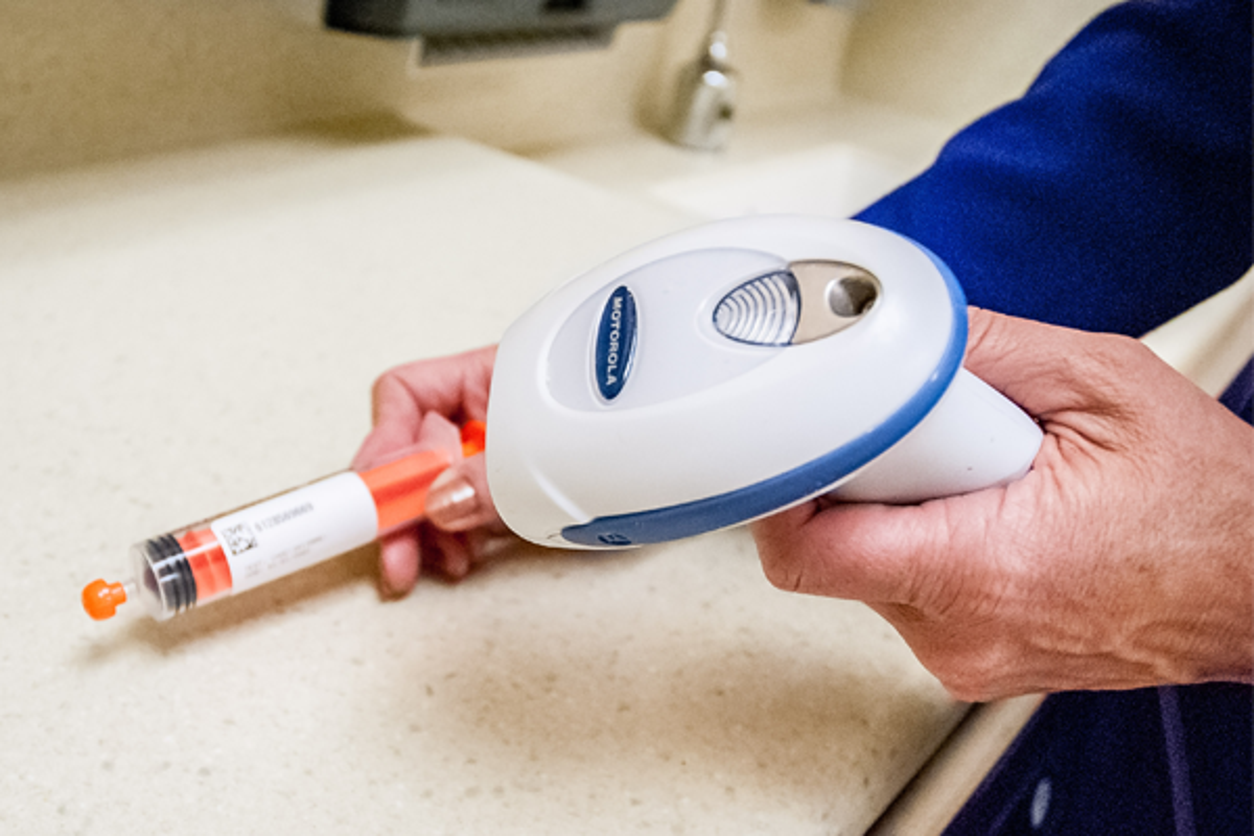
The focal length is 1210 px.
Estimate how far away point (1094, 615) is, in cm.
26.3
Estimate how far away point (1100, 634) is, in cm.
26.6
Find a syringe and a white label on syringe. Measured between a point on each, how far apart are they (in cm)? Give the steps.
Syringe: at (276, 533), depth ≈ 28.3 cm
White label on syringe: at (295, 529), depth ≈ 28.5 cm
Offset in the image plane ≈ 0.4 cm
Depth offset = 28.5 - 28.3 = 0.2 cm
Total distance = sqrt(offset in the image plane^2 + depth offset^2) = sqrt(0.4^2 + 0.2^2) = 0.4 cm
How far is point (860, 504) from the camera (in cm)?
25.9
